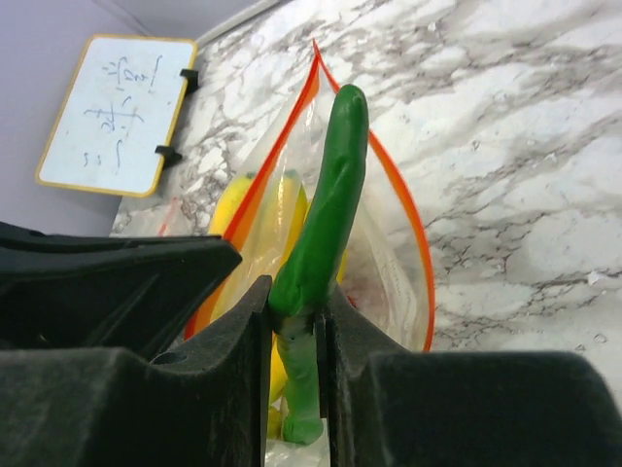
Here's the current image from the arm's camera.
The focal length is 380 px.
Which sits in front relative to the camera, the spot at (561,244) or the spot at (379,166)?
spot at (561,244)
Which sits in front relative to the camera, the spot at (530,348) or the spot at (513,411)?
spot at (513,411)
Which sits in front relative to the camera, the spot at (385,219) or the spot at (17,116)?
spot at (385,219)
